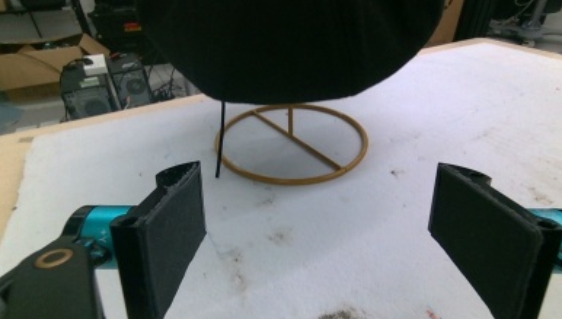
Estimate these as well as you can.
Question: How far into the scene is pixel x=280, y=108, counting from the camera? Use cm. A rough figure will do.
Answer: 40 cm.

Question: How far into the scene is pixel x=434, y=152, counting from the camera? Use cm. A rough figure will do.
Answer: 32 cm.

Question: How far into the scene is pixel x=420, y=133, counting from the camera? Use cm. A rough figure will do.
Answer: 35 cm.

